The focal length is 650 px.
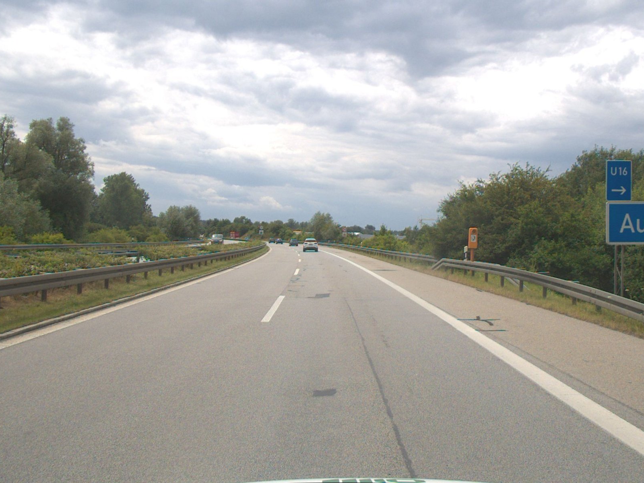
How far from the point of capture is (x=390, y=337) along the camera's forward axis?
414 inches

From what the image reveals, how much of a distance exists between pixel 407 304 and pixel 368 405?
1007cm

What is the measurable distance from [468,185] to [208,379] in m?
26.9

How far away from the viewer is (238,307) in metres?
15.6

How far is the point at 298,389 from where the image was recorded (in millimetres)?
6893

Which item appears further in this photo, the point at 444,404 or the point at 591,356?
the point at 591,356

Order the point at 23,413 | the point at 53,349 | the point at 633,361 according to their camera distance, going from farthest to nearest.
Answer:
the point at 53,349 > the point at 633,361 > the point at 23,413

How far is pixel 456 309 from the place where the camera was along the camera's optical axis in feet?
48.4

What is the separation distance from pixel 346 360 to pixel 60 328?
606cm

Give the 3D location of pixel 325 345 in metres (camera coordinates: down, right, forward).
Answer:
(1.49, 0.06, 9.85)

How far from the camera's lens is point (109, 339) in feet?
34.6

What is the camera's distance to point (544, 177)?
32.3 m

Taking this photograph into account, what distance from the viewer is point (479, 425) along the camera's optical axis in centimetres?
544

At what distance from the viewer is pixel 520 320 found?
12463mm

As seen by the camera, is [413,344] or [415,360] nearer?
[415,360]

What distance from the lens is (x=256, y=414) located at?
5.85 metres

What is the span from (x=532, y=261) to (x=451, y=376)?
873 inches

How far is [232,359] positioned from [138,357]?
1283mm

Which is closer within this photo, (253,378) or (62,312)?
(253,378)

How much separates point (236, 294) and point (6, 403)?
505 inches

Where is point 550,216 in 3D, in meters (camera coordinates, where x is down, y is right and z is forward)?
(-1.10, 10.71, 30.15)

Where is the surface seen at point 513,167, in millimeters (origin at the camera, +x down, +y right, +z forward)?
(-3766, 10158, 34235)

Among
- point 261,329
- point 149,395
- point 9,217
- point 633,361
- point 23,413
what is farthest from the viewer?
point 9,217
